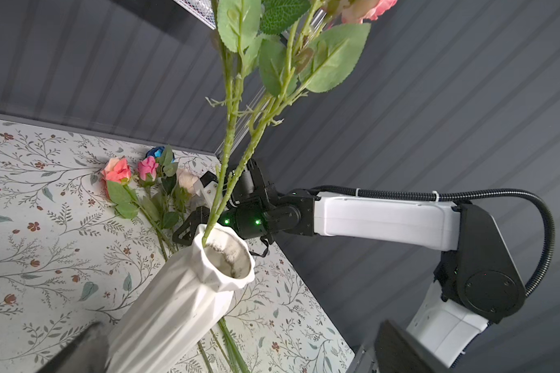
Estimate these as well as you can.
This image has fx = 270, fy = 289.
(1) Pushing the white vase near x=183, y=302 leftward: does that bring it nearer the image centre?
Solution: no
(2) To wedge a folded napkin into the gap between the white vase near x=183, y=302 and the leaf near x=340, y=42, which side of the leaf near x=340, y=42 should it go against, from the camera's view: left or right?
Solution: left
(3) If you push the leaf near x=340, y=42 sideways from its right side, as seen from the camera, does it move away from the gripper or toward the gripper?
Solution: toward the gripper
